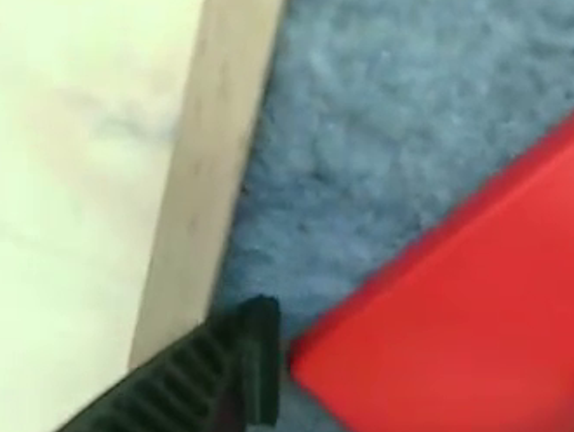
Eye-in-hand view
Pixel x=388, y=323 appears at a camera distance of 11 centimetres.
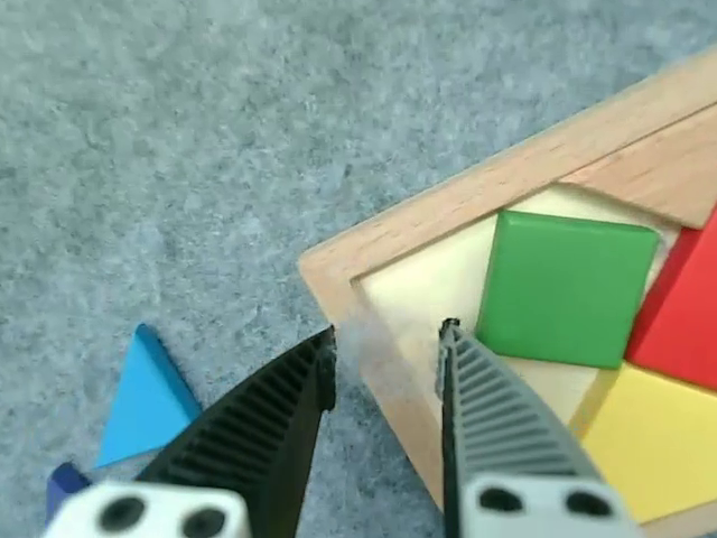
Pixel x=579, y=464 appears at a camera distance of 8 centimetres.
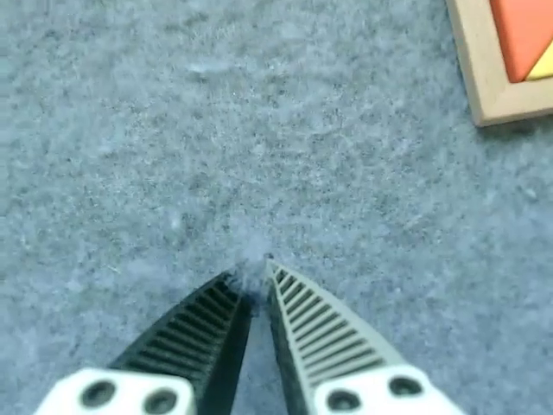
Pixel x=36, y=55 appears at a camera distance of 16 centimetres.
